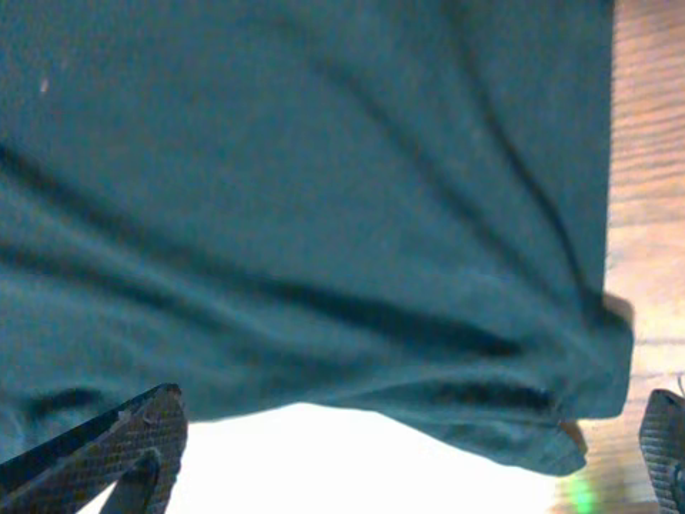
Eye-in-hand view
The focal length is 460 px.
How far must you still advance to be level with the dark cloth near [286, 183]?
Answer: about 16.3 cm
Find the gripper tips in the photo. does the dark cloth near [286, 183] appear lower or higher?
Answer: higher
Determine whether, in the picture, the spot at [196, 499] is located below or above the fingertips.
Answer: below
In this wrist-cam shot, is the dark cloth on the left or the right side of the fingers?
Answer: left
